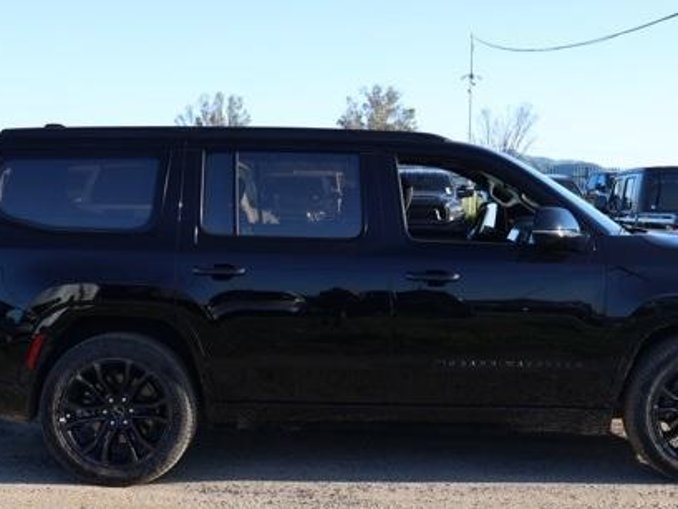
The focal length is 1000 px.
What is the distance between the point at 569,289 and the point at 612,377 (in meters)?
0.56

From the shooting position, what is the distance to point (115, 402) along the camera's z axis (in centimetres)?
562

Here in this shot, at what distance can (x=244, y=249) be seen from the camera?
5.58 metres

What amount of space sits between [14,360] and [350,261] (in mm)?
1949

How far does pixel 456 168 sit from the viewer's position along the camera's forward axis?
5829 millimetres

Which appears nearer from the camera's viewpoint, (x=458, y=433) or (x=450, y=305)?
(x=450, y=305)

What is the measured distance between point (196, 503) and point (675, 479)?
106 inches

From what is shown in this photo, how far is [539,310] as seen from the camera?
5.50 meters

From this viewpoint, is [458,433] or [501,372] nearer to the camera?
[501,372]

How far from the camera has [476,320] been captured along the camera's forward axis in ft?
18.0

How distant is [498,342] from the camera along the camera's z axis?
551 cm

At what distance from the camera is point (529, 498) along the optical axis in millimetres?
5362

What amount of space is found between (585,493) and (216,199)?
8.62ft

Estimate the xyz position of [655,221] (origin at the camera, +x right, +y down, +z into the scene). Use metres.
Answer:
(4.18, -0.44, 13.16)

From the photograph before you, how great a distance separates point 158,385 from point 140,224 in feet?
2.98

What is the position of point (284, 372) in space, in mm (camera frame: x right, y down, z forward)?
(-304, 655, 5562)

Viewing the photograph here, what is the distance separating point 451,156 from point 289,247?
3.56 ft

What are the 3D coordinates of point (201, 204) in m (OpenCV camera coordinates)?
(-0.77, -0.28, 5.68)

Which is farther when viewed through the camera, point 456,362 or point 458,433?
point 458,433

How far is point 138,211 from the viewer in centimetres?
570

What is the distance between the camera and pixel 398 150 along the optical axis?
227 inches
